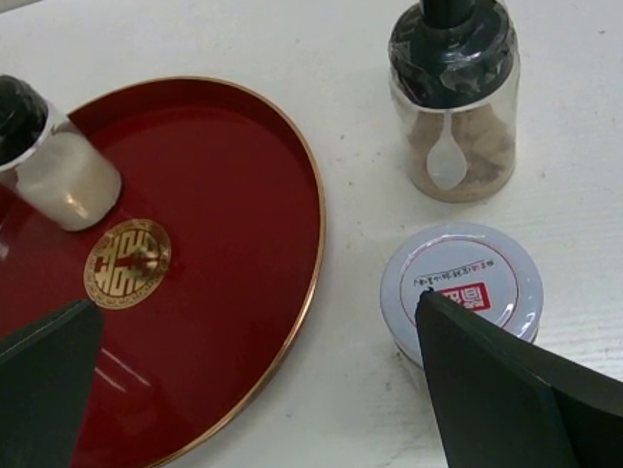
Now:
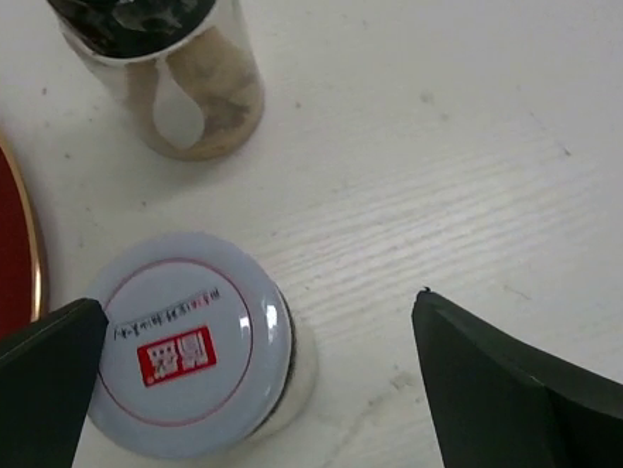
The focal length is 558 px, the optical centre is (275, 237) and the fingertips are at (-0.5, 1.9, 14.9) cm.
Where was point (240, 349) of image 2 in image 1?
[508, 300]
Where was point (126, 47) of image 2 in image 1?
[435, 101]
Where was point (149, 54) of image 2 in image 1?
[448, 108]
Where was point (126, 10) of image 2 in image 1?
[449, 75]
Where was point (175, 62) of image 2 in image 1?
[455, 124]
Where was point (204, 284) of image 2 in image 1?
[482, 256]
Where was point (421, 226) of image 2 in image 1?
out of view
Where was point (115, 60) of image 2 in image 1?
[425, 109]
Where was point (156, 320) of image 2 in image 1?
[445, 276]
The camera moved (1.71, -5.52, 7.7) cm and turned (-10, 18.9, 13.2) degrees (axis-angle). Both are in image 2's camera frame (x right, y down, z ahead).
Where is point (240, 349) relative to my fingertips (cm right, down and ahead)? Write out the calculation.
Same point in image 1: (508, 300)
Lens distortion: small
With the camera's turn undone = (508, 300) rotated by (10, -18.9, -13.2) degrees = (310, 171)
Parallax in y = 171 − 349 = -178 px
Pixels from centre = 171 − 237 = -66 px
Depth = (focal length × move down − pixels from centre × move ahead) / parallax = (558 × (-5.52) − (-66) × 7.7) / (-178) = (-3080.16 − (-508.2)) / (-178) = -2571.96 / (-178) = 14.4 cm
Right of the camera = (x − centre x) × depth / focal length = (240 − 275) × 14.4 / 558 = -0.9 cm
Down from the camera = (y − centre y) × depth / focal length = (349 − 237) × 14.4 / 558 = 2.9 cm
Offset = (right, down, depth) − fingertips = (-0.9, 2.9, 14.4) − (-0.5, 1.9, 14.9) = (-0.4, 1.0, -0.5) cm
Is that point where the fingertips would close? yes
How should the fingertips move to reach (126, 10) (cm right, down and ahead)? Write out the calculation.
Same point in image 1: (449, 75)
Lens distortion: small
With the camera's turn undone = (449, 75) rotated by (10, -18.9, -13.2) degrees = (212, -45)
Parallax in x = 212 − 126 = 86 px
Pixels from centre = 212 − 275 = -63 px
Depth = (focal length × move right − pixels from centre × move ahead) / parallax = (558 × 1.71 − (-63) × 7.7) / 86 = (954.18 − (-485.1)) / 86 = 1439.28 / 86 = 16.7 cm
Right of the camera = (x − centre x) × depth / focal length = (126 − 275) × 16.7 / 558 = -4.5 cm
Down from the camera = (y − centre y) × depth / focal length = (10 − 237) × 16.7 / 558 = -6.8 cm
Offset = (right, down, depth) − fingertips = (-4.5, -6.8, 16.7) − (-0.5, 1.9, 14.9) = (-4.0, -8.7, 1.8) cm
Is that point where the fingertips would close? no
